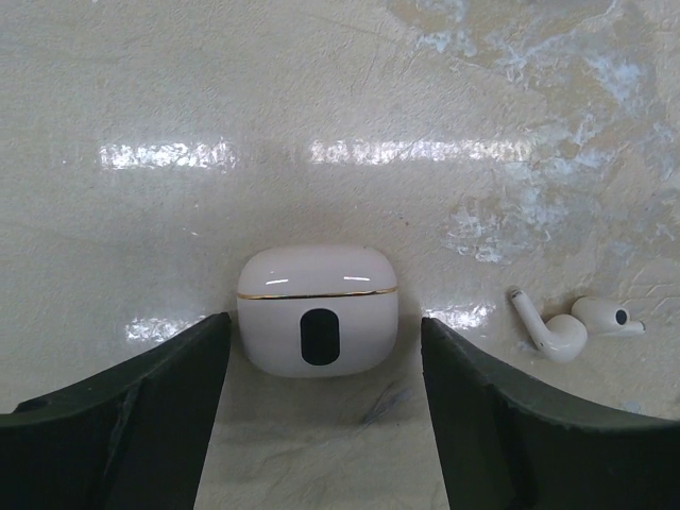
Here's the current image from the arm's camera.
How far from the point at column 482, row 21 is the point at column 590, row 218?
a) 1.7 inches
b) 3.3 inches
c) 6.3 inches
b)
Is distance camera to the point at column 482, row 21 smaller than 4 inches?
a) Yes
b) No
b)
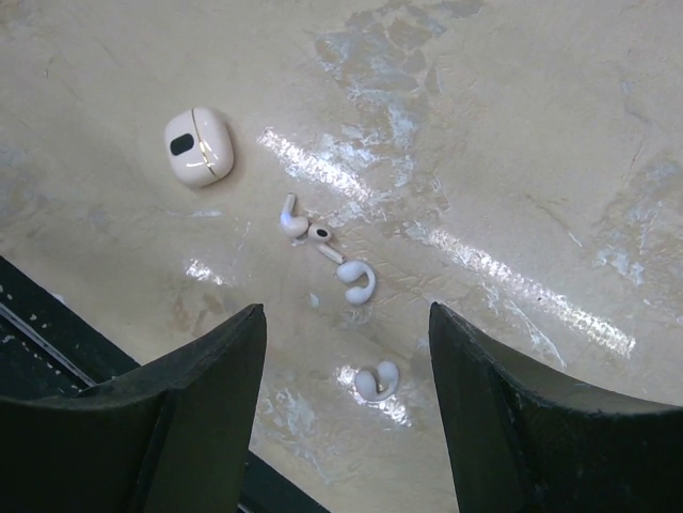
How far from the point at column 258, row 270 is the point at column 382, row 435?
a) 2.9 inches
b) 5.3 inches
b)
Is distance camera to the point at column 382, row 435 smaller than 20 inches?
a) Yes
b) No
a)
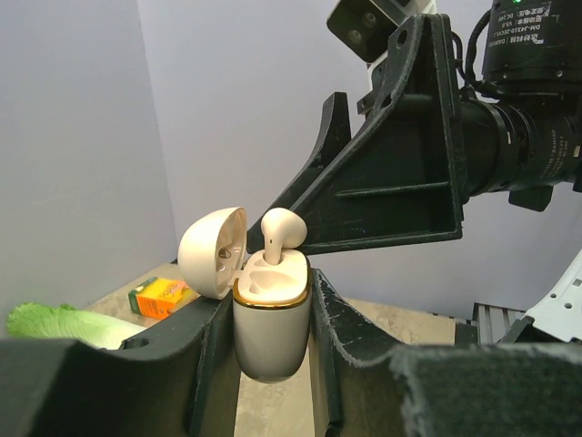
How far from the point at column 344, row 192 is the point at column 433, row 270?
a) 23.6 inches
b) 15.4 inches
a)
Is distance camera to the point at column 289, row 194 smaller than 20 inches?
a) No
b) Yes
b)
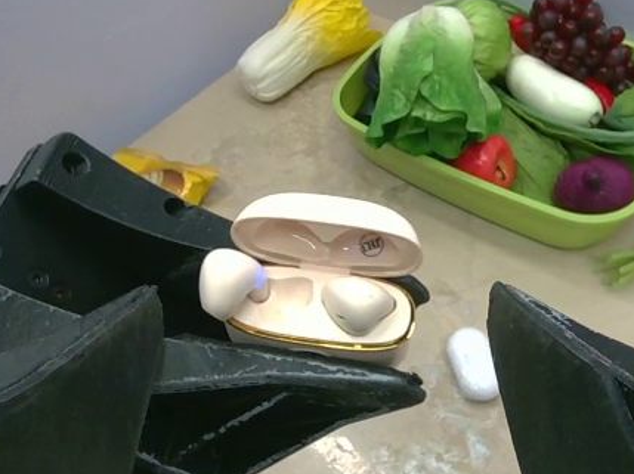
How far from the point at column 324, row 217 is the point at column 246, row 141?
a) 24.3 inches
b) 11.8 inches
a)
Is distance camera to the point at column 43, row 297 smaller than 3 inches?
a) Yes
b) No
b)
